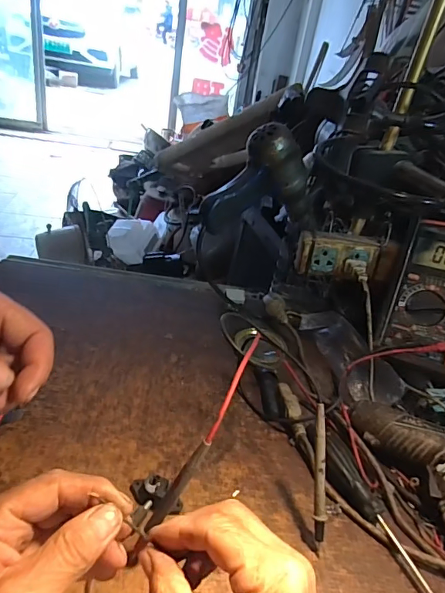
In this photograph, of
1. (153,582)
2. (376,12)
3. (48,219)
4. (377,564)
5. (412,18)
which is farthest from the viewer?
(48,219)

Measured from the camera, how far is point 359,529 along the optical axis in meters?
0.395

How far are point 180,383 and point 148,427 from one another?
0.232 feet

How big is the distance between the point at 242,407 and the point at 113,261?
165.0 cm

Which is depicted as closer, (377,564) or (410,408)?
(377,564)

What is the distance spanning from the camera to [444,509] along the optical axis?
0.395m

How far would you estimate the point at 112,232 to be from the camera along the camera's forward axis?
198.3cm

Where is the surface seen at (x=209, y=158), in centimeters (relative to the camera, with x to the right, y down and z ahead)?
(-5.2, -54.6, 176.4)

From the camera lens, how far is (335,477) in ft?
1.378

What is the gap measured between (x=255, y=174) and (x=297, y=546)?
0.395 m

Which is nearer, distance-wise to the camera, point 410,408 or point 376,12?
point 410,408

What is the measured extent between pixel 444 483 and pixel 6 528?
36.6 centimetres

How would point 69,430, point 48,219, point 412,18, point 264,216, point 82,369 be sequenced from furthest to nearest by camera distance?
point 48,219 → point 412,18 → point 264,216 → point 82,369 → point 69,430

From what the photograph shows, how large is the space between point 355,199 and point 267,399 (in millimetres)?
295

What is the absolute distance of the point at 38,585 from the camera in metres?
0.209

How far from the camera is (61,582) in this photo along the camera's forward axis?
216 mm

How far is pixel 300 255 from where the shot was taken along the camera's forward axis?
58.2 cm

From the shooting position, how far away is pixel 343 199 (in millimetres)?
606

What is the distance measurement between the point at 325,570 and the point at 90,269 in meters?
0.508

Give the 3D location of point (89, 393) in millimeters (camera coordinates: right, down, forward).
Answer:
(-138, 100, 460)

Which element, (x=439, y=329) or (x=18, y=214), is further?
(x=18, y=214)

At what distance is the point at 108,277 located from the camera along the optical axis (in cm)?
66.3

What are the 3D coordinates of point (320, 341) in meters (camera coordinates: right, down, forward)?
(0.132, 0.061, 0.601)
